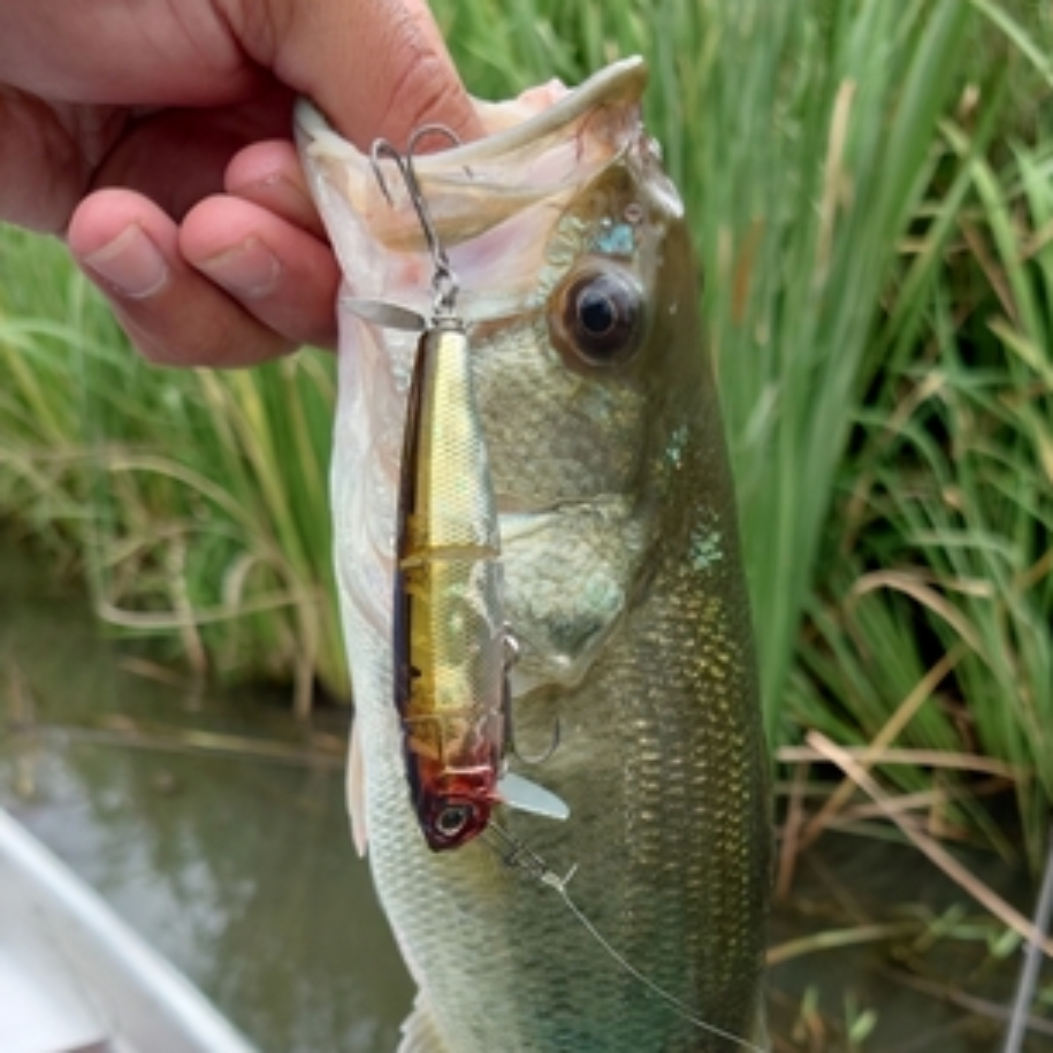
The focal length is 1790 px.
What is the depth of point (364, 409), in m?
0.418
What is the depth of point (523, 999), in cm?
43.9
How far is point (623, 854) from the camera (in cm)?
42.5
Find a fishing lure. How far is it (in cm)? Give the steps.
Pixel: (447, 571)
Endpoints: (412, 136), (467, 840)
Span in the image = √((467 − 412)² + (840 − 136)²) = 706 px
Real span ≈ 13.5 cm
Depth = focal length × real span ÷ span in the image = 1790 × 13.5 ÷ 706 = 34.2 cm
